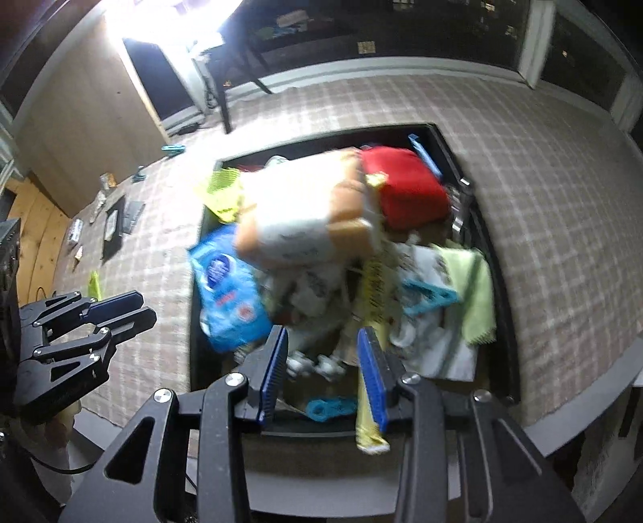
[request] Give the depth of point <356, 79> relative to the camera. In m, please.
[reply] About 0.397 m
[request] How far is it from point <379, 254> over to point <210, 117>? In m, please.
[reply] About 0.503 m
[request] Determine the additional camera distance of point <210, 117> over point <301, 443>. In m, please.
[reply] About 0.237 m
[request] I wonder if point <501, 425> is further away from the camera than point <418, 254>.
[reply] No
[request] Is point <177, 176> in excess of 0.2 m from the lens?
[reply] Yes
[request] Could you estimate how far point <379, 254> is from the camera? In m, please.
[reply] About 0.198 m
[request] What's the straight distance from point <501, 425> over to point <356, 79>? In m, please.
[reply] About 0.560 m
